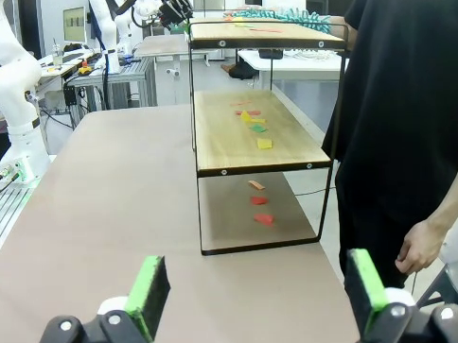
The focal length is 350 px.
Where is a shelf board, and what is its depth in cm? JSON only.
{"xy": [226, 144], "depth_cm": 56.4}
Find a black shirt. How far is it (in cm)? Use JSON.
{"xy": [441, 12], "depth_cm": 44.4}
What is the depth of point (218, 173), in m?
0.50
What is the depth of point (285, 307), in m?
0.43
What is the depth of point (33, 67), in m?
0.97
